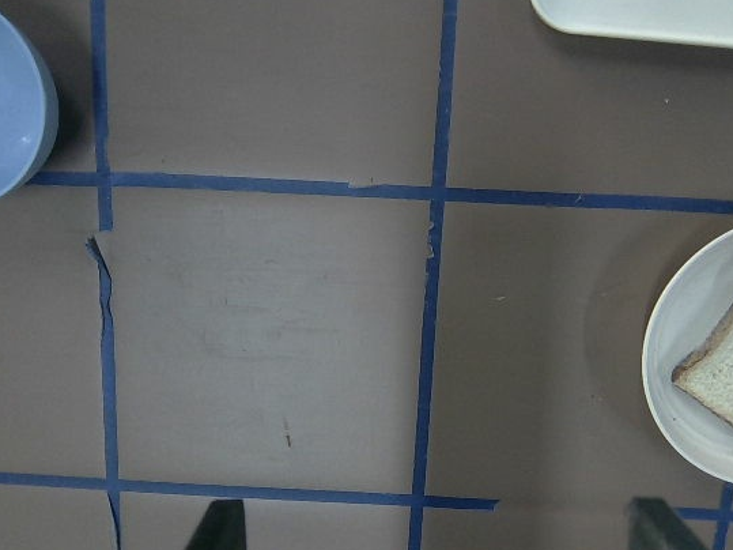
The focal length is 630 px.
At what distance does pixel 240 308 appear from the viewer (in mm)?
471

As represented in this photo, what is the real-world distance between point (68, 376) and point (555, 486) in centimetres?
38.4

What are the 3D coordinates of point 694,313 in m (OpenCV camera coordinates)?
(0.237, 0.028, 0.450)

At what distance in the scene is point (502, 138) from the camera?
443 mm

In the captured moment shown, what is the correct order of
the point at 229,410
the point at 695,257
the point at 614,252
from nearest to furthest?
the point at 695,257 < the point at 614,252 < the point at 229,410

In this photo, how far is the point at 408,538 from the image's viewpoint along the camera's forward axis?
1.625 feet

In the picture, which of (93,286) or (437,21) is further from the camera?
(93,286)

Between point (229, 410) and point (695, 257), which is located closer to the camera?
point (695, 257)

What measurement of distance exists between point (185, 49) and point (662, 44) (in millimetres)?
327

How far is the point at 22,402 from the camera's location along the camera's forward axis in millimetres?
490

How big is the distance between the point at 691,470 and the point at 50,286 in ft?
1.655

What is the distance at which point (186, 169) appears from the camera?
45.6 cm

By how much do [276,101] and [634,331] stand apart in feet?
1.010

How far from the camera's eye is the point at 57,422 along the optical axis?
49.1 cm

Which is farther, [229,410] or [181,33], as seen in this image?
[229,410]

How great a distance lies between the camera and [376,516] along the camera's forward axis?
493mm

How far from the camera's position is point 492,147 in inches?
17.49

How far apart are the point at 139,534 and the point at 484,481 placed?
0.278m

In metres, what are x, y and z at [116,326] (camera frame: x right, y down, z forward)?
(-0.187, 0.038, 0.477)

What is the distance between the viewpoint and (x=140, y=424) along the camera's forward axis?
1.604ft

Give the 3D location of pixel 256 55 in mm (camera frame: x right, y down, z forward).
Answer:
(-76, -152, 441)

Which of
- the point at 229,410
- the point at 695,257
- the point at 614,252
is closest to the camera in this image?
the point at 695,257

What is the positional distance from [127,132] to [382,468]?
312mm
